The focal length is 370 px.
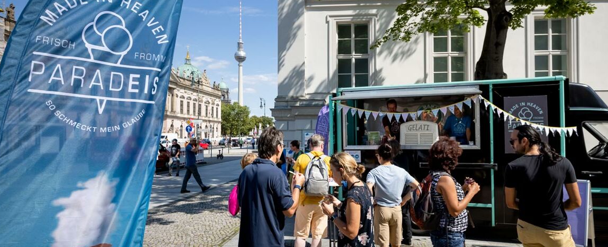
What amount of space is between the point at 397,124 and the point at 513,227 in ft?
8.42

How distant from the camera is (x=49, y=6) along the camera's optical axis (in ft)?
6.28

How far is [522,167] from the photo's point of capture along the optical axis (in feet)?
10.2

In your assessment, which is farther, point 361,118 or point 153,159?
point 361,118

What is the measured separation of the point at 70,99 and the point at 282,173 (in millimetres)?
1652

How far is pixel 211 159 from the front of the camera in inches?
1182

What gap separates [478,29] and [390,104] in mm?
7856

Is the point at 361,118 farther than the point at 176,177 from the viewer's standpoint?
No

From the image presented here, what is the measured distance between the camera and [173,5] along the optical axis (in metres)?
2.19

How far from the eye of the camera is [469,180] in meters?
3.27

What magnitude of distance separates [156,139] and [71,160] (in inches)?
16.2

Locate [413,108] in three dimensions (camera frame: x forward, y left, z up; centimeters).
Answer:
(737, -219, 30)

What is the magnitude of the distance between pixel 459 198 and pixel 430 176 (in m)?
0.30

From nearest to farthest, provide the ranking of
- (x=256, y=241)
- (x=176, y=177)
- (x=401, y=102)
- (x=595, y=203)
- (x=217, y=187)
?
1. (x=256, y=241)
2. (x=595, y=203)
3. (x=401, y=102)
4. (x=217, y=187)
5. (x=176, y=177)

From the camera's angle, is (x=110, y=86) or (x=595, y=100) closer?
(x=110, y=86)

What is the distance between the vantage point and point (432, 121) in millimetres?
6790

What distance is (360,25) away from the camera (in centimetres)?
1367

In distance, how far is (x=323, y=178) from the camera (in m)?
4.50

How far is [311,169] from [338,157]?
1.27 metres

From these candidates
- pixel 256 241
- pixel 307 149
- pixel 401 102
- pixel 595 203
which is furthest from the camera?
pixel 307 149

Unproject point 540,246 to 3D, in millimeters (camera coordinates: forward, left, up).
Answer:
(3097, -2000, -1045)

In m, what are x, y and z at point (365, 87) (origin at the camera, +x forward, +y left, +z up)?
(6.68, -1.12, 0.64)

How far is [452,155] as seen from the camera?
3.25 meters
